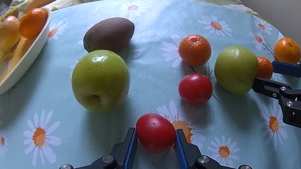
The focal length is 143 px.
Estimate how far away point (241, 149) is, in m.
0.12
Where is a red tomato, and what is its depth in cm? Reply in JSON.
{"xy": [155, 132], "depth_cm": 10.4}
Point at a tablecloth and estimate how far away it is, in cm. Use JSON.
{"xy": [148, 24], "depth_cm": 19.6}
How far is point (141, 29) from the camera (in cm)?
18.9
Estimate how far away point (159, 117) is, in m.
0.11
